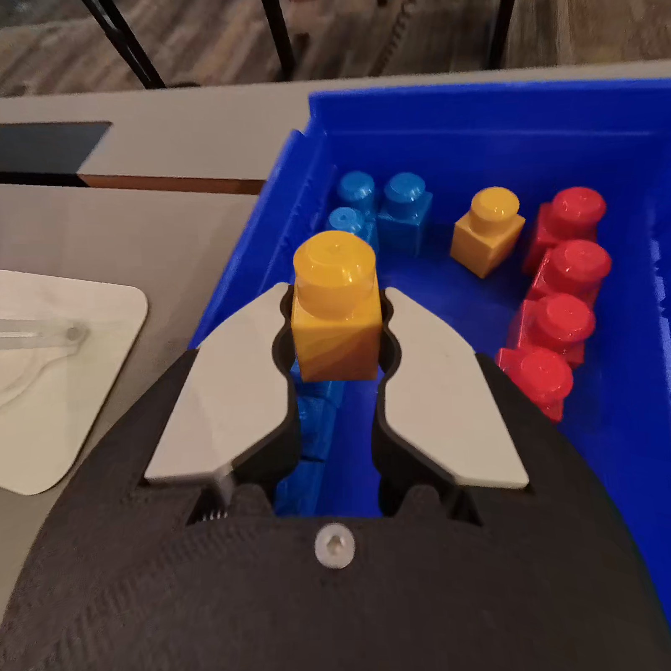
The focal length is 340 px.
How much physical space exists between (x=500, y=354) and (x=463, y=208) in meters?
0.126

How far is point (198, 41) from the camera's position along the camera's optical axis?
6.708 ft

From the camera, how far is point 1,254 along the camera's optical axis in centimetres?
36.3

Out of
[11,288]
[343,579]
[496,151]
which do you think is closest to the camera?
[343,579]

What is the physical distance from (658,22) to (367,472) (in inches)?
90.20

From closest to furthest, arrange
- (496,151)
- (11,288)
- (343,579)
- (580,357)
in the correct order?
1. (343,579)
2. (580,357)
3. (496,151)
4. (11,288)

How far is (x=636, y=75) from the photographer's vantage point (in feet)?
0.934

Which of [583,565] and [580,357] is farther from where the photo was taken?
[580,357]

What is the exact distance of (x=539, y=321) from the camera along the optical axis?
168mm

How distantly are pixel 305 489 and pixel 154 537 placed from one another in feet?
0.451

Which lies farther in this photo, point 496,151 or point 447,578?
point 496,151

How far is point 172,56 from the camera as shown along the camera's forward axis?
6.672 feet

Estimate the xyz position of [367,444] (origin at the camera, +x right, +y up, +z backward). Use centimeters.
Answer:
(2.1, -6.7, -21.8)

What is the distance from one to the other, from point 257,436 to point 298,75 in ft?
7.113

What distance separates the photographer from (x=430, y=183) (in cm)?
23.7

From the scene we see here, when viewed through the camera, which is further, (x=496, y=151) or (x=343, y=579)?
(x=496, y=151)

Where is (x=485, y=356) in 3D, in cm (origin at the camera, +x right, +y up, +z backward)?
(4.1, -0.5, -9.3)

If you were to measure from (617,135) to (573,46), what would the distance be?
6.304ft

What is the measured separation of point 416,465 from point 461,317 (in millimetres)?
184

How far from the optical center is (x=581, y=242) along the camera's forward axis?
176mm

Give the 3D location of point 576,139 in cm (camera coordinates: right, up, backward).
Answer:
(13.9, 11.3, -18.5)

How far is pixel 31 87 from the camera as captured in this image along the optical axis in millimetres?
2219

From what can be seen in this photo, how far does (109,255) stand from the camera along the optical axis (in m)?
0.330
